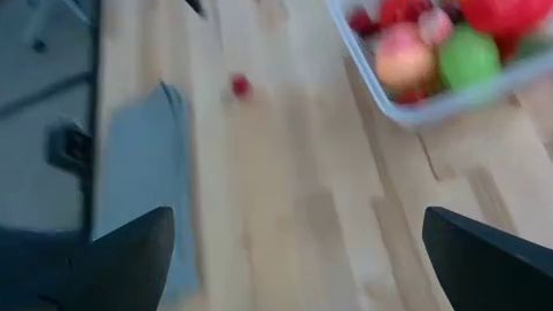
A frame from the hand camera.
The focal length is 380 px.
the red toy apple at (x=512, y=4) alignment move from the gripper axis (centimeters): 16.1 to the right, then 6.7 up
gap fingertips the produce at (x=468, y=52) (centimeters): 25.9
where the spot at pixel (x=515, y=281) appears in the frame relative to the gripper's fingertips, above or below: below
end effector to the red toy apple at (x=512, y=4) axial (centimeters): 19.7
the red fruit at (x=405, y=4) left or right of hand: right
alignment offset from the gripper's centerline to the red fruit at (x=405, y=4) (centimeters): 10.8 to the right, then 6.9 up
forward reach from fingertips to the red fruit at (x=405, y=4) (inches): 10.8
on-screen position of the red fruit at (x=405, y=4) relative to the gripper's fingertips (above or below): above
